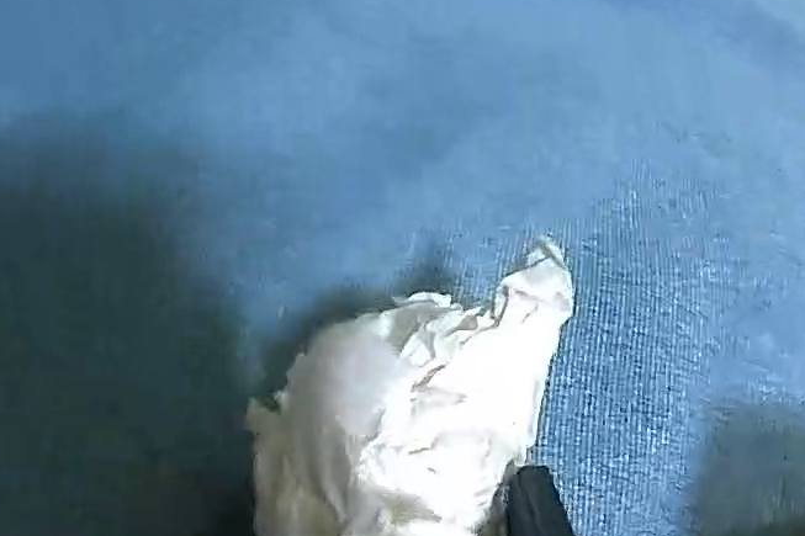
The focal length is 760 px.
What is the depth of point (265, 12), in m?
0.217
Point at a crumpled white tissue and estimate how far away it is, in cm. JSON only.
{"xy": [408, 473], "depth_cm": 10.5}
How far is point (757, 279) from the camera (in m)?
0.199
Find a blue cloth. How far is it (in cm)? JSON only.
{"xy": [273, 42], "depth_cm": 20.9}
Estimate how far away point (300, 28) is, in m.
0.216
